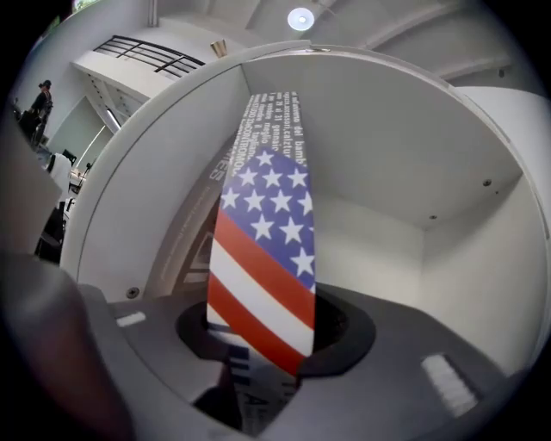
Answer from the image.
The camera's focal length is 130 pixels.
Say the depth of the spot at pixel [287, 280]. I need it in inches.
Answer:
1.9 inches
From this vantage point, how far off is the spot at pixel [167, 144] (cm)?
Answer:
7.9 centimetres
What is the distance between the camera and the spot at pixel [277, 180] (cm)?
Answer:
6.7 centimetres
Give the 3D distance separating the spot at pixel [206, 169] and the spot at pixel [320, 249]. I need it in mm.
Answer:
218 millimetres
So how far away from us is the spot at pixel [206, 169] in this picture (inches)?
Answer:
4.7 inches
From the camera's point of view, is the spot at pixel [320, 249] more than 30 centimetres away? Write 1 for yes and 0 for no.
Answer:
0
